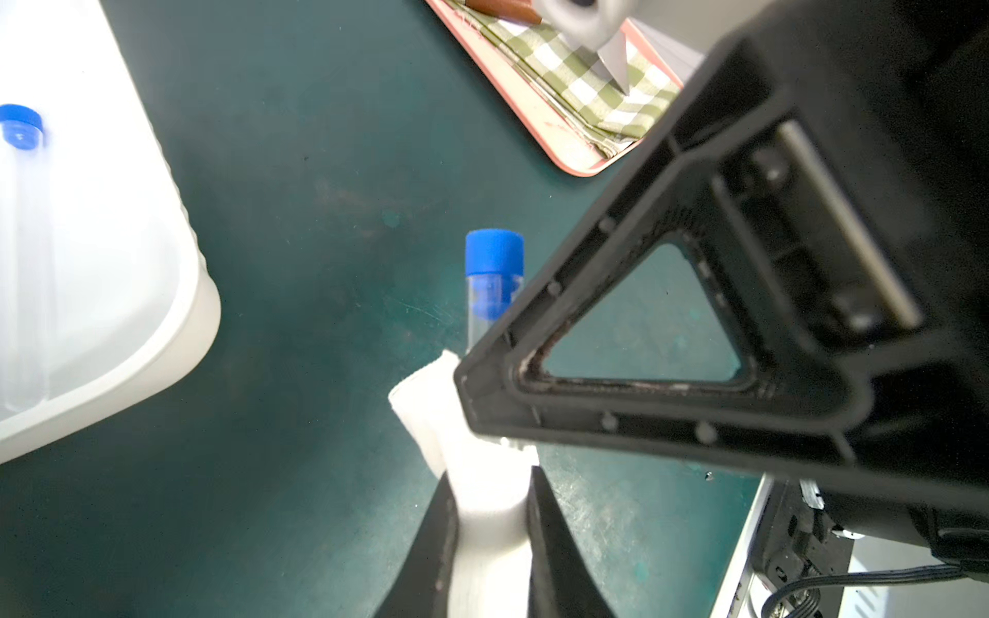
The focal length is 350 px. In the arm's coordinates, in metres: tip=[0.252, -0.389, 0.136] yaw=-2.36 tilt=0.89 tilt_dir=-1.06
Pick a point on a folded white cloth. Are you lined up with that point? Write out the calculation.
Folded white cloth: pixel (482, 497)
Where the gripper would land, going straight down: (489, 494)
Offset right in the picture ≈ -0.006 m
Offset up in the picture ≈ 0.001 m
Picture right, in the arm's axes = (cos(yaw), sin(yaw)) = (cos(-2.36), sin(-2.36)) = (-0.710, -0.704)
Picture up, in the arm's axes = (-sin(yaw), cos(yaw)) = (0.704, -0.710)
Move = offset right × picture right + offset up × picture up = -0.006 × (-0.710, -0.704) + 0.001 × (0.704, -0.710) = (0.005, 0.004) m
Goal = tip + move = (0.252, -0.389) + (0.005, 0.004) = (0.257, -0.385) m
Distance to move = √(0.005² + 0.004²) = 0.006 m
Lined up (within 0.02 m)? 0.006 < 0.02, so yes
